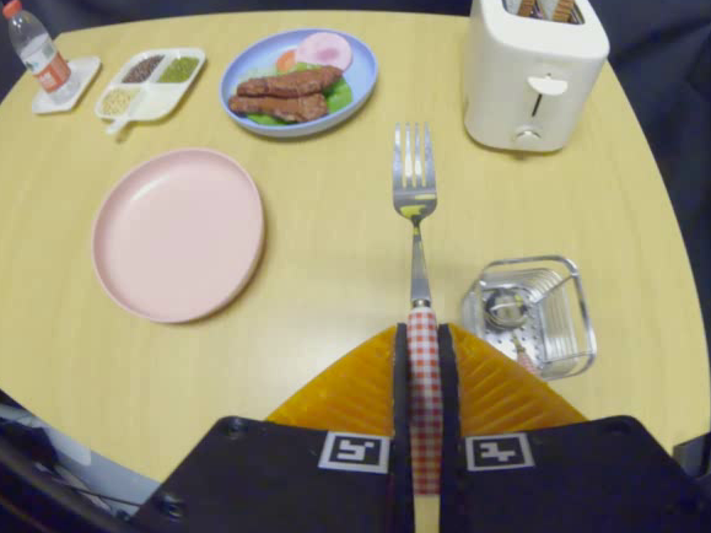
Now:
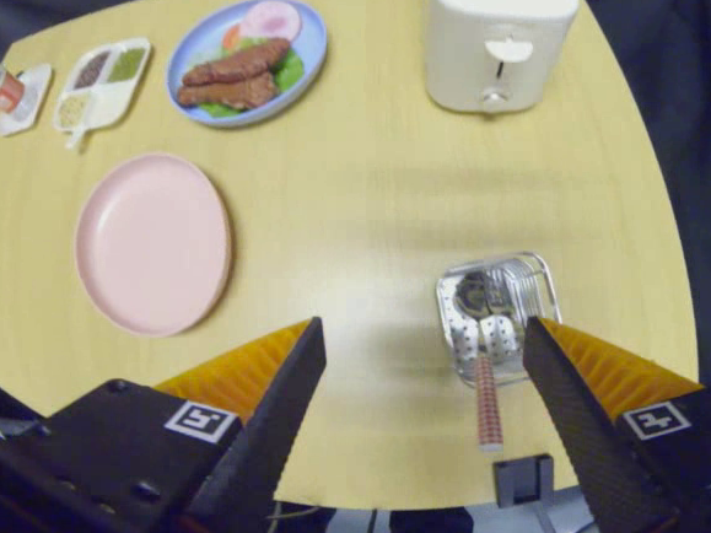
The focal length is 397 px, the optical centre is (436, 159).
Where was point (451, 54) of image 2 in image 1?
[493, 91]
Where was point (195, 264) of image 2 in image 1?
[222, 258]
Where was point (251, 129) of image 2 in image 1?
[296, 143]
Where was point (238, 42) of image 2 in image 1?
[292, 65]
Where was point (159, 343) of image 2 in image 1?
[162, 327]
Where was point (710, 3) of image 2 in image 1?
out of view
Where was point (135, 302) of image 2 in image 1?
[146, 288]
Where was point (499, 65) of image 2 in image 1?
[536, 102]
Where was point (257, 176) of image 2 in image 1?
[297, 186]
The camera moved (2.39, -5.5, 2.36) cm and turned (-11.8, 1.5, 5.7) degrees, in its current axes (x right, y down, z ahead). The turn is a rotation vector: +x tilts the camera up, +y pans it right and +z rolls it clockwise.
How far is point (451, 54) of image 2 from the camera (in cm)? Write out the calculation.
Match in image 1: (493, 91)
Lens distortion: too large to triangulate
Depth by eye ~ 33.3 cm
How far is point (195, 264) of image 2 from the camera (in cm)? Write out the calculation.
Match in image 1: (222, 258)
Lens distortion: too large to triangulate
Depth by eye ~ 31.6 cm
